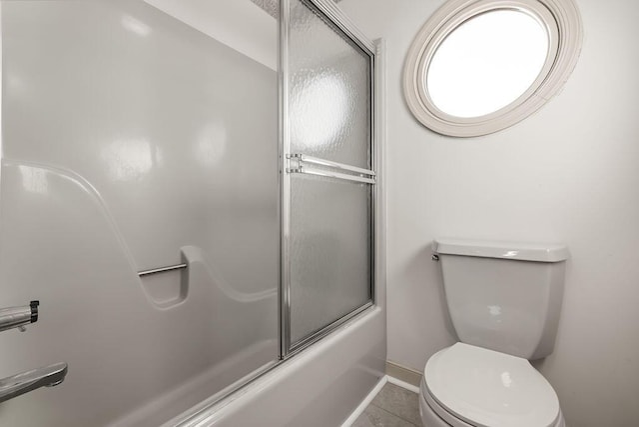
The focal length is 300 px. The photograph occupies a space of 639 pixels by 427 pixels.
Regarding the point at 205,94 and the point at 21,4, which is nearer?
the point at 21,4

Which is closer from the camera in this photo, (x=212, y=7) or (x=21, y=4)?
(x=21, y=4)

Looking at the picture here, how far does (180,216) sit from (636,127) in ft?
6.35

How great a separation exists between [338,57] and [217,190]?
3.07 ft

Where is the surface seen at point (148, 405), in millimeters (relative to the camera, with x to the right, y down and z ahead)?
(-745, 834, 1287)

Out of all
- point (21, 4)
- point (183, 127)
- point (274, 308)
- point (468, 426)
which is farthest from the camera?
point (274, 308)

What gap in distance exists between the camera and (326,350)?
46.1 inches

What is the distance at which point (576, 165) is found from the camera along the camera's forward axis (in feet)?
3.87

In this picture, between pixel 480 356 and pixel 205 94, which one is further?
pixel 205 94

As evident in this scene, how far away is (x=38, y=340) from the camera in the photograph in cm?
102

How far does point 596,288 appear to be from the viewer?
1151mm

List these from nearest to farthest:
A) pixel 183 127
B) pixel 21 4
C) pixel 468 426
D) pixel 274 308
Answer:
pixel 468 426 < pixel 21 4 < pixel 183 127 < pixel 274 308

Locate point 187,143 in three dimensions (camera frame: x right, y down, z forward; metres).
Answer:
(-0.68, -0.36, 1.52)

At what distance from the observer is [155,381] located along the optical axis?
1319 mm

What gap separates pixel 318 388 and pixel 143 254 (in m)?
0.97

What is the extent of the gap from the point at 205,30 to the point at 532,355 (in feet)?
7.01

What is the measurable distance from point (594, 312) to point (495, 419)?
0.72 metres

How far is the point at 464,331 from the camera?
1.27 metres

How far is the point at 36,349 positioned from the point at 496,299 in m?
1.70

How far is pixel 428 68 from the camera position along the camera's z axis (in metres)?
1.54

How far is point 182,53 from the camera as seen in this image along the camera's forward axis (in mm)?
1486

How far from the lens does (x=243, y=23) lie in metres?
1.76

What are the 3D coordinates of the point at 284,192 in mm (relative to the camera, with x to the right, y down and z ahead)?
(-128, -76, 1069)
